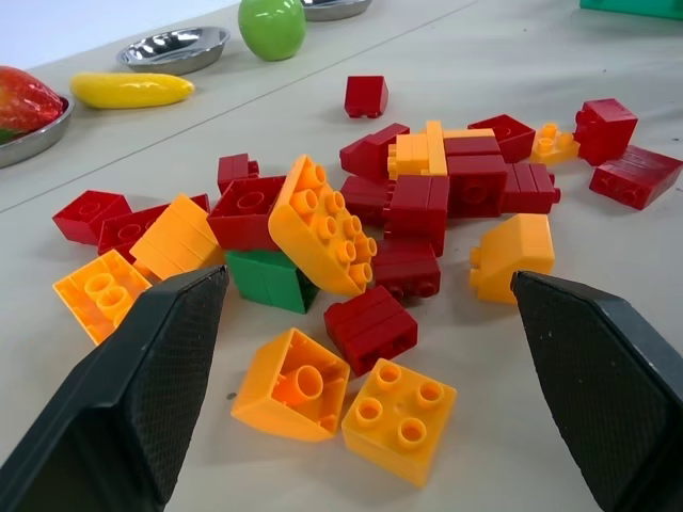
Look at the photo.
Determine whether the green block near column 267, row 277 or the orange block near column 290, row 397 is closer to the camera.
The orange block, it seems.
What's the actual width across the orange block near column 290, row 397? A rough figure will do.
Around 37 mm, I'd say.
